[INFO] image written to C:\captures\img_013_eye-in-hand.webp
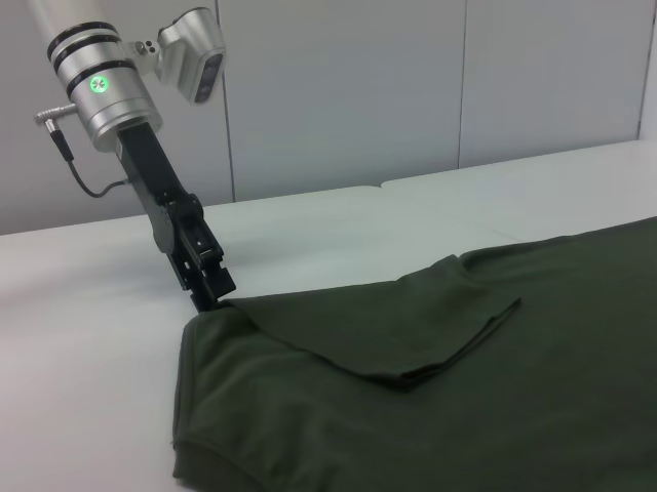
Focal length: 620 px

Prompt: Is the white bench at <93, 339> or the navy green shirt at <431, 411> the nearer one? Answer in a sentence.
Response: For the white bench at <93, 339> versus the navy green shirt at <431, 411>, closer to the camera is the navy green shirt.

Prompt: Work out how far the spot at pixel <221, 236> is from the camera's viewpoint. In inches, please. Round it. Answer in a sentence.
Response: The photo places the spot at pixel <221, 236> at a depth of 29 inches.

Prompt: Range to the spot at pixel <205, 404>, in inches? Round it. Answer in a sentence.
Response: The distance from the camera to the spot at pixel <205, 404> is 15 inches.

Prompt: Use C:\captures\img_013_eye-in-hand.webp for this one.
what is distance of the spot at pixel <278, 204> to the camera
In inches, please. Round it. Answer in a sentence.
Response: From the lens, the spot at pixel <278, 204> is about 34 inches away.

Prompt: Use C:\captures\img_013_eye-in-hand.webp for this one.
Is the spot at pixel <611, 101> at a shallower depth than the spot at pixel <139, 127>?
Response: no

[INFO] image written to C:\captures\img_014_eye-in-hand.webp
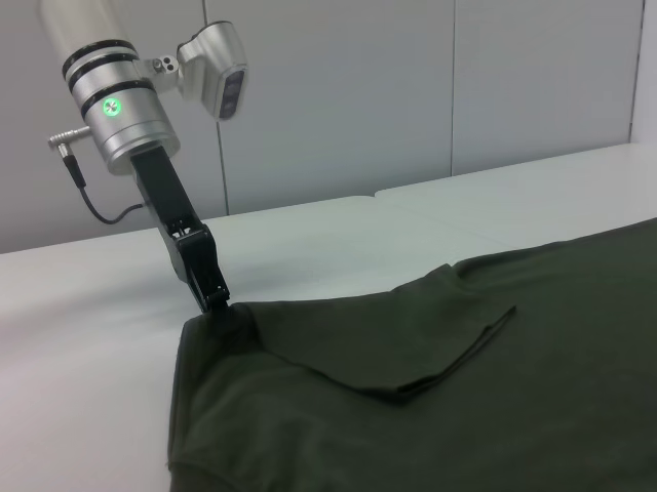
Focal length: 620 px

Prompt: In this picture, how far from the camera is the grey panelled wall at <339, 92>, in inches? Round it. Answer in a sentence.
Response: The photo places the grey panelled wall at <339, 92> at a depth of 37 inches.

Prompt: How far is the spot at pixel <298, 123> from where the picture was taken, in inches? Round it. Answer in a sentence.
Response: From the viewpoint of this photo, the spot at pixel <298, 123> is 36 inches away.

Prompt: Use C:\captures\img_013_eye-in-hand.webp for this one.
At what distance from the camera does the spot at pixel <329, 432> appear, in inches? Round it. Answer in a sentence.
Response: Judging by eye, the spot at pixel <329, 432> is 14 inches from the camera.

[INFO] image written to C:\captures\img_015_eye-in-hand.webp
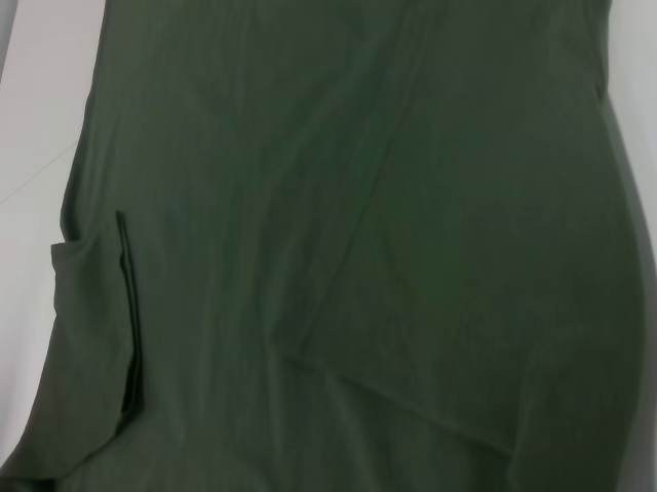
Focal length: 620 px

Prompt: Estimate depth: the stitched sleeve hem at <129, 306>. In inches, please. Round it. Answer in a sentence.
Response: The stitched sleeve hem at <129, 306> is at a depth of 17 inches.

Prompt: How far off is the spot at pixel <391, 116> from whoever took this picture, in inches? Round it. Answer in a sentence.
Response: The photo places the spot at pixel <391, 116> at a depth of 12 inches.

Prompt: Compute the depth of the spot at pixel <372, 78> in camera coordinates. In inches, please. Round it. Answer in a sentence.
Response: The camera sees the spot at pixel <372, 78> at a depth of 13 inches.

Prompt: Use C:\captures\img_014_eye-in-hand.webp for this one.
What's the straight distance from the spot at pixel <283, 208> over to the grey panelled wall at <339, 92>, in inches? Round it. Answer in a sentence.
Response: The vector from the spot at pixel <283, 208> to the grey panelled wall at <339, 92> has a length of 8 inches.

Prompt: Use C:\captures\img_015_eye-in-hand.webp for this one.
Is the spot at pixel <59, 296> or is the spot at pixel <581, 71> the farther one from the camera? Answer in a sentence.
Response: Looking at the spot at pixel <59, 296> and the spot at pixel <581, 71>, the one further back is the spot at pixel <59, 296>.

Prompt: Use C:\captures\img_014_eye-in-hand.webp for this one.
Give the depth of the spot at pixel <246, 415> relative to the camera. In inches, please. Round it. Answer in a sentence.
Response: The camera is separated from the spot at pixel <246, 415> by 15 inches.

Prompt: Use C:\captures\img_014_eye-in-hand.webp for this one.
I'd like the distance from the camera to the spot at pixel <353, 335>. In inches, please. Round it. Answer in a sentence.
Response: Along the camera's viewing axis, the spot at pixel <353, 335> is 19 inches out.

